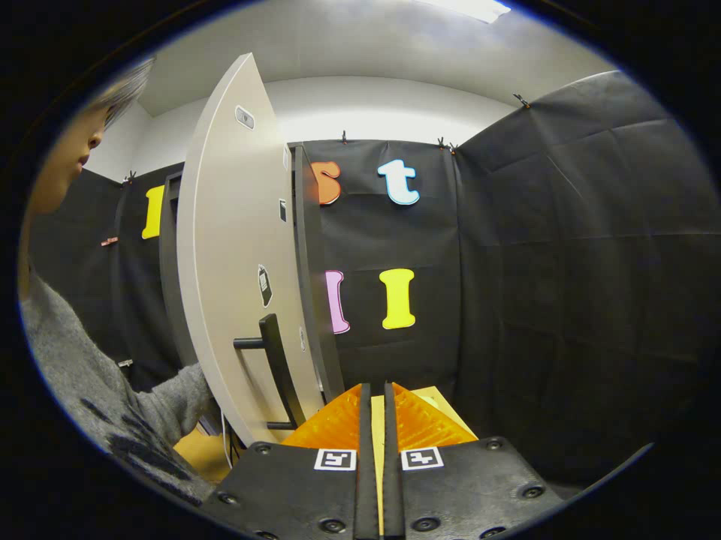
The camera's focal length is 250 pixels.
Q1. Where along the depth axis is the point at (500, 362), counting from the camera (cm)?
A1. Roughly 85 centimeters.

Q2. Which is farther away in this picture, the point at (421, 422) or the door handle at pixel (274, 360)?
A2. The door handle at pixel (274, 360) is farther.

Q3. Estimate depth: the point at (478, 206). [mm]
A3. Looks like 980 millimeters.

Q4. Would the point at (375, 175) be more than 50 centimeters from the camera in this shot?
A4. yes

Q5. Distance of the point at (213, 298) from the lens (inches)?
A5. Its depth is about 5 inches.

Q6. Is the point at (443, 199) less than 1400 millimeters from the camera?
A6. yes

